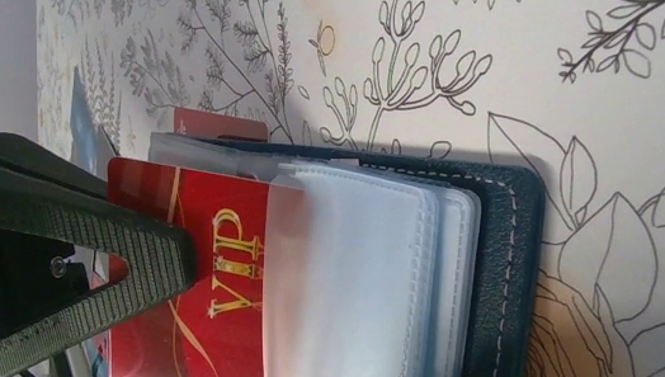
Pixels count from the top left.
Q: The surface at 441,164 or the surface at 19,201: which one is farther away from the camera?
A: the surface at 19,201
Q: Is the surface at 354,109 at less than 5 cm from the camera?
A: no
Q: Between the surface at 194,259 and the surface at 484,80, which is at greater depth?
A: the surface at 194,259
